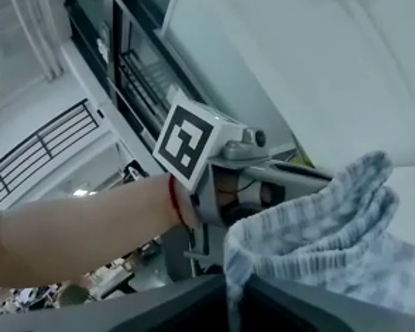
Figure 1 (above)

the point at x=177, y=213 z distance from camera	0.24 metres
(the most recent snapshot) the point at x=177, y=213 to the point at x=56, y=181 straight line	4.89 metres
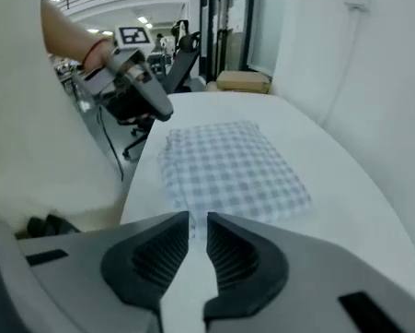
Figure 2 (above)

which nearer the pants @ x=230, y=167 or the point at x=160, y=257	the point at x=160, y=257
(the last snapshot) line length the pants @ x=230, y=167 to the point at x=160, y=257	0.21 metres
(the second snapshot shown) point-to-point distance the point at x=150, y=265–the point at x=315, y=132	0.53 metres
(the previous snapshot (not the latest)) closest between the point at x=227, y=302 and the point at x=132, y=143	the point at x=227, y=302
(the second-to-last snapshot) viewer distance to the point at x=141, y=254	3.62 metres
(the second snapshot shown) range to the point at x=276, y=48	0.91 metres
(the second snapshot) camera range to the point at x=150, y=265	0.07 metres
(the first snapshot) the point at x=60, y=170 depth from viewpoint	4.07 metres
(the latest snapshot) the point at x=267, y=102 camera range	0.55 metres
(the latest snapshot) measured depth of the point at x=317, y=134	0.39 metres
